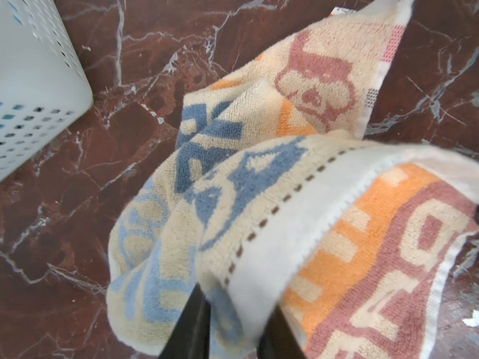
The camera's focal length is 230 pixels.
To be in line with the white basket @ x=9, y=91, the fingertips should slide 13.3 cm to the left.
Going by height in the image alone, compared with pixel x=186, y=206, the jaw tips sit lower.
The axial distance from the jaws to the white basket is 8.0 cm.
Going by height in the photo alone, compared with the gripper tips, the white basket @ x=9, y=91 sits higher.
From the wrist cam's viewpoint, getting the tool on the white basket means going up.
